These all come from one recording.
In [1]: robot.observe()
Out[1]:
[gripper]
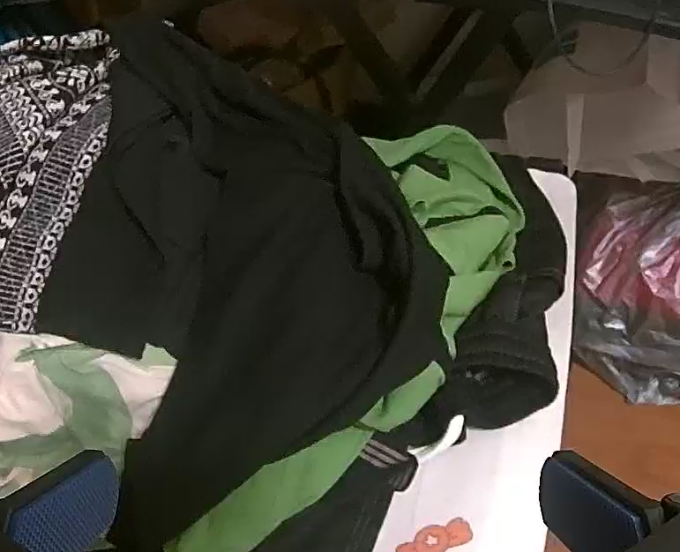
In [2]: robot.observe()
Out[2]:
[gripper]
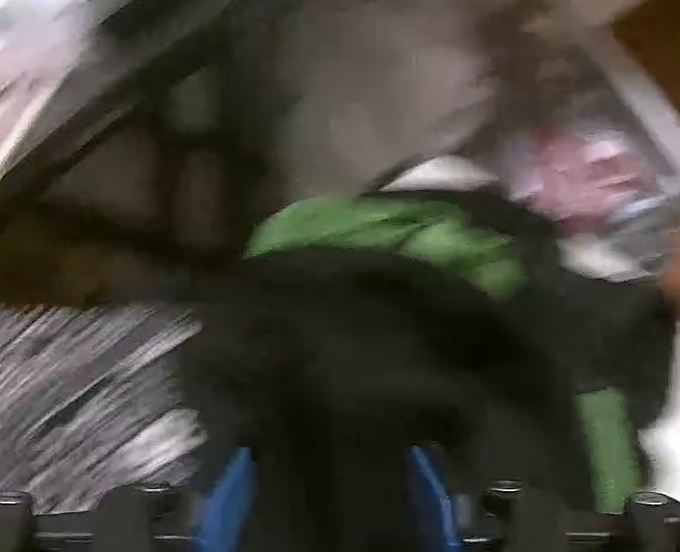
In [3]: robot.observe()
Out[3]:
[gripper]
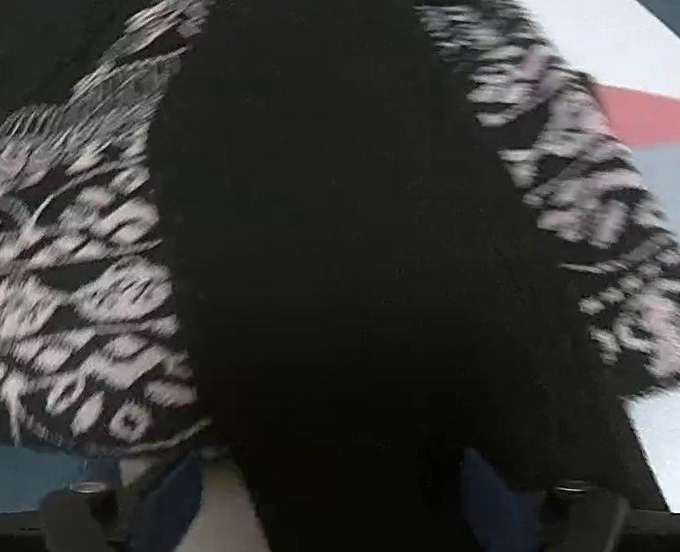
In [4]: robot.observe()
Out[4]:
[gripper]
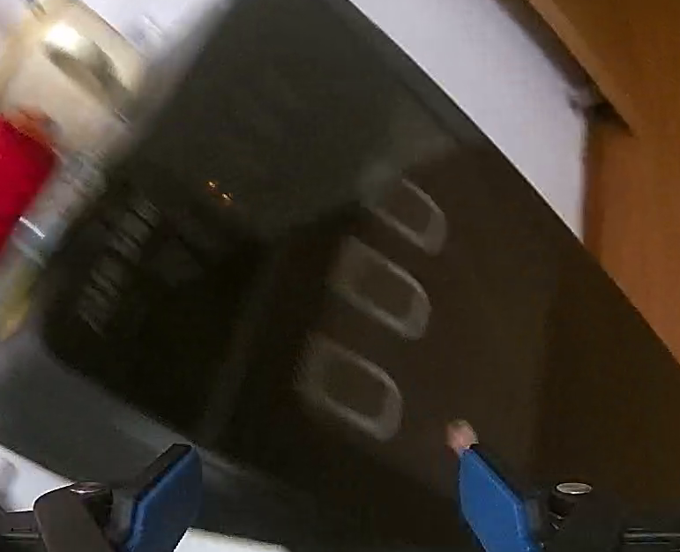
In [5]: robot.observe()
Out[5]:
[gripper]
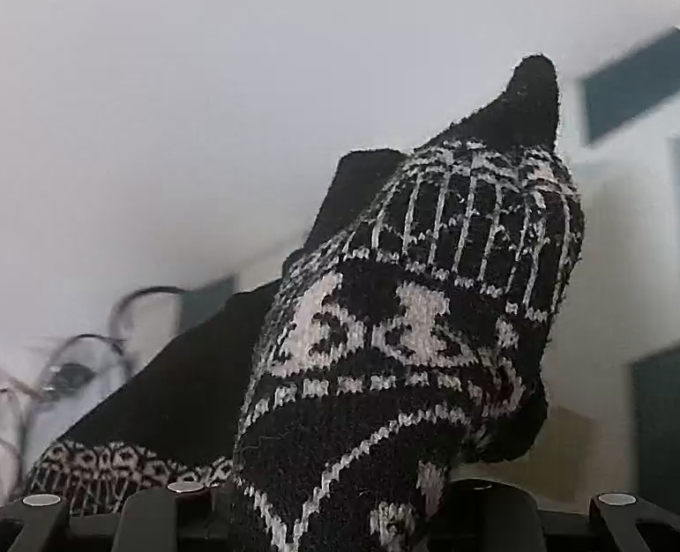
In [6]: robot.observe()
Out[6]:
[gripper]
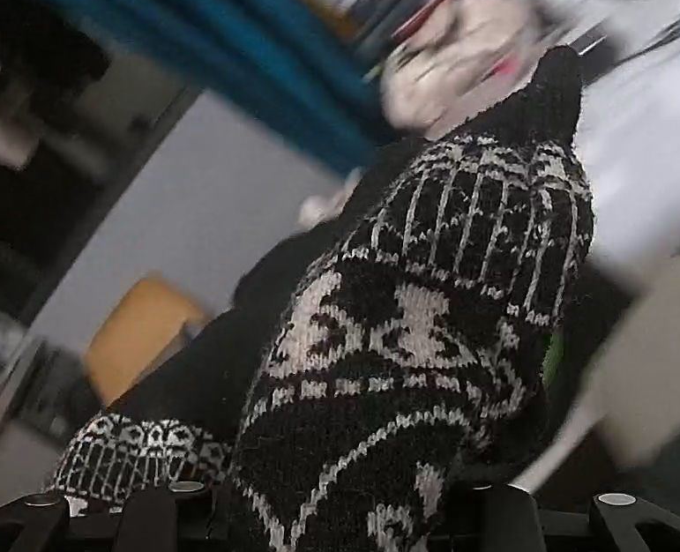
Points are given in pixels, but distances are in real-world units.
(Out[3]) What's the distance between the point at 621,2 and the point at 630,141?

Just about 8.7 centimeters.

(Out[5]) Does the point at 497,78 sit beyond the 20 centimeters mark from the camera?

Yes

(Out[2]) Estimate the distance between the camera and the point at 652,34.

Roughly 125.8 centimeters from the viewpoint.

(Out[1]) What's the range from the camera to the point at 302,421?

It's roughly 43.2 centimeters from the lens.

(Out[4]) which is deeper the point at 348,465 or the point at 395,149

The point at 395,149 is deeper.

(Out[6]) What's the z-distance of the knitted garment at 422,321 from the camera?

8.8 centimeters.

